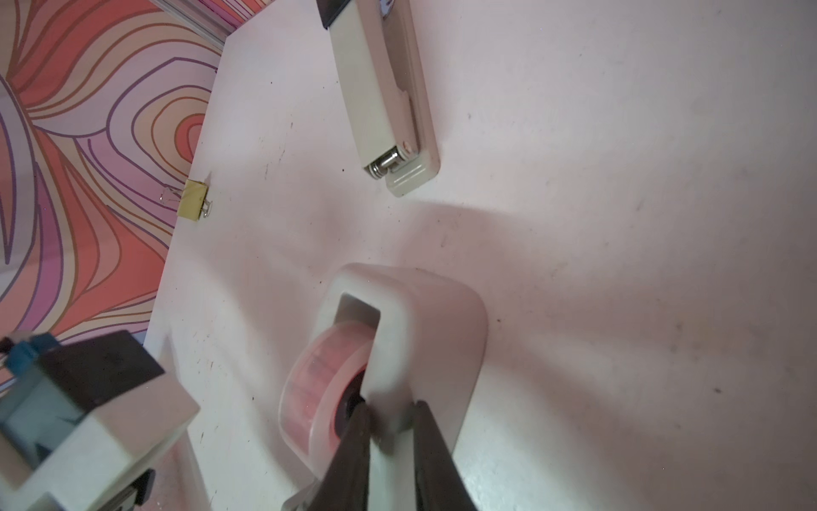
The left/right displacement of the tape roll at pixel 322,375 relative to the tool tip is 0.03 metres to the left.
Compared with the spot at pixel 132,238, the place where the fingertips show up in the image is lower.
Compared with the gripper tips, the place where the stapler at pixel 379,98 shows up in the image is higher.
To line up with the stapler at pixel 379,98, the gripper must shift left.
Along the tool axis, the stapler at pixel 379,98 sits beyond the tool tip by 0.10 metres.
